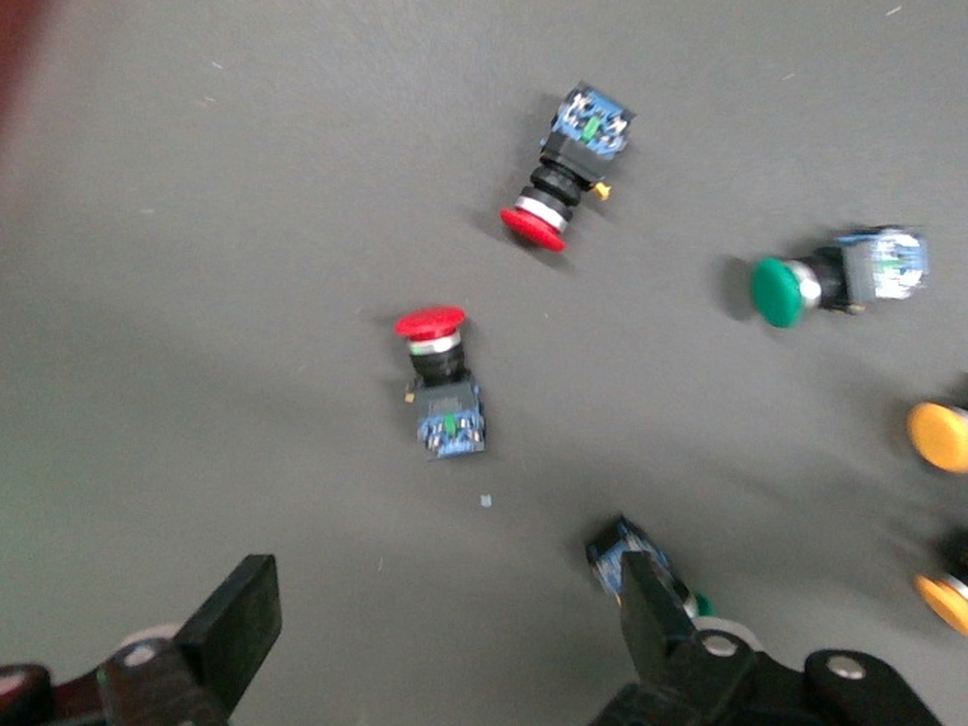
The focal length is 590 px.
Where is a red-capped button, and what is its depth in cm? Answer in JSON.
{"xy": [431, 324], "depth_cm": 30.1}
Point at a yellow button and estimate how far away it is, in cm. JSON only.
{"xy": [935, 427], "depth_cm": 32.0}
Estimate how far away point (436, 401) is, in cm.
31.3
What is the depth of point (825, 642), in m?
0.375
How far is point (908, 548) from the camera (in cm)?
36.1
